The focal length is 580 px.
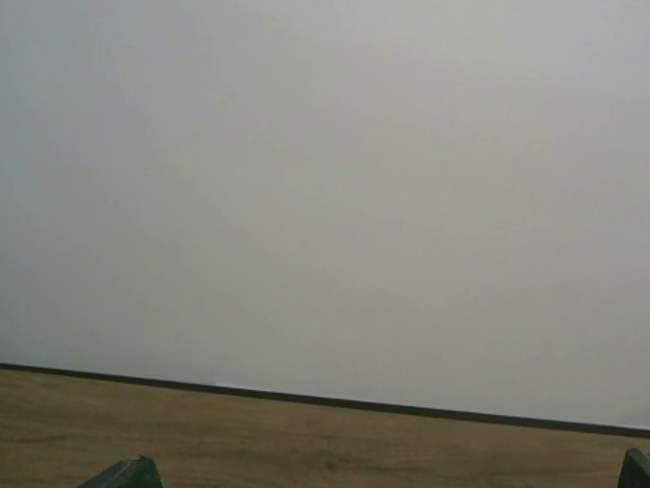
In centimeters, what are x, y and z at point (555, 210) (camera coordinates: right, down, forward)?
(24.9, -3.6, 61.0)

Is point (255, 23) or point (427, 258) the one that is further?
point (427, 258)

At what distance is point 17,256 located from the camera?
25.24 inches

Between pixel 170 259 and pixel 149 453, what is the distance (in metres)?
0.198

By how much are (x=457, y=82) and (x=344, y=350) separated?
325mm

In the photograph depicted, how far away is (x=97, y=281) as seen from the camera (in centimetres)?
65.1

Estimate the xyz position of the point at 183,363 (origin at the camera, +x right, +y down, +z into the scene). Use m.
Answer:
(-0.164, 0.141, 0.695)

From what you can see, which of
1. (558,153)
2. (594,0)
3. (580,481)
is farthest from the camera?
(580,481)

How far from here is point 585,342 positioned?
68.2 centimetres

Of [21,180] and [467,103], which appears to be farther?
[21,180]

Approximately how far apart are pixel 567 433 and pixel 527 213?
0.973 ft

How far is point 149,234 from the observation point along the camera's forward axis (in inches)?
24.72

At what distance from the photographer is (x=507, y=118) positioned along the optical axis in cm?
56.9

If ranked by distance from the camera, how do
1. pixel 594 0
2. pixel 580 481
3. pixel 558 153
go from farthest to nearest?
pixel 580 481 > pixel 558 153 > pixel 594 0

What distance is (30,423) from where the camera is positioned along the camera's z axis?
60.0cm

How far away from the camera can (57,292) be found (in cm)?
65.7

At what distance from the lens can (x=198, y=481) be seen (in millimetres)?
560

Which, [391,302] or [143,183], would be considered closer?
[143,183]

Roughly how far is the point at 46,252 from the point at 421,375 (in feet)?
1.441

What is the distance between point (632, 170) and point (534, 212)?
11.1 cm

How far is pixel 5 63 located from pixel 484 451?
2.037ft

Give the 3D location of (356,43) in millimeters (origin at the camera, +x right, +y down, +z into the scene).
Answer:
(30, -182, 544)

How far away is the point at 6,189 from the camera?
610mm
